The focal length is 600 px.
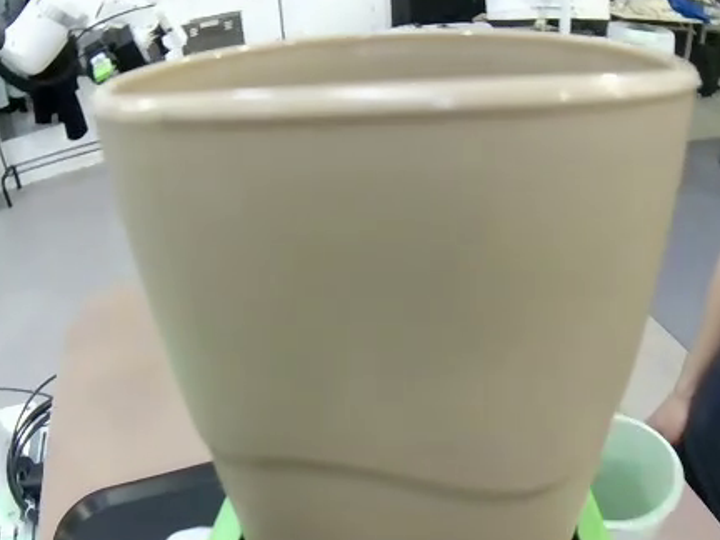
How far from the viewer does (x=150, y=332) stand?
0.742 meters

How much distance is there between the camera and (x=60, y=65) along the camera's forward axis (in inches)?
33.59

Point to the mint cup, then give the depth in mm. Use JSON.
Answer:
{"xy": [635, 482], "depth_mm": 340}

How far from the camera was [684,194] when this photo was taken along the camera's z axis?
9.615ft

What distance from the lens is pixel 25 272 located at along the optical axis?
2.769 metres

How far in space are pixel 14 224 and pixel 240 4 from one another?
2.024 m

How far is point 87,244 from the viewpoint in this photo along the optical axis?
2937 millimetres

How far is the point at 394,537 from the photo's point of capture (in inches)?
2.94

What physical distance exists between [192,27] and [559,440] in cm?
407.1

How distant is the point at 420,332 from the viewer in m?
0.057

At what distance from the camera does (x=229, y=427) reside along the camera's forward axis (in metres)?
0.072

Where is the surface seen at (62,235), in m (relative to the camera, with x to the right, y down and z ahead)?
(-1.672, -0.216, 3.081)

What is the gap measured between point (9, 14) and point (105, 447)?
3738 mm

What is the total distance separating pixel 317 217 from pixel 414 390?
0.072ft

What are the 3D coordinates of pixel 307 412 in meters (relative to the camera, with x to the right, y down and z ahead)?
(-0.006, 0.016, 0.065)

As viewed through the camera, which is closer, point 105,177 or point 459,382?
point 459,382

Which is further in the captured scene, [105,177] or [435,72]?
[105,177]

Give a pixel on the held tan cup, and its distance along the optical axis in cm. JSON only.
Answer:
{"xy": [402, 317], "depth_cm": 5.6}

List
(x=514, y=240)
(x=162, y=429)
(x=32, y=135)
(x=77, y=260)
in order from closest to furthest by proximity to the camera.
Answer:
(x=514, y=240) → (x=162, y=429) → (x=77, y=260) → (x=32, y=135)
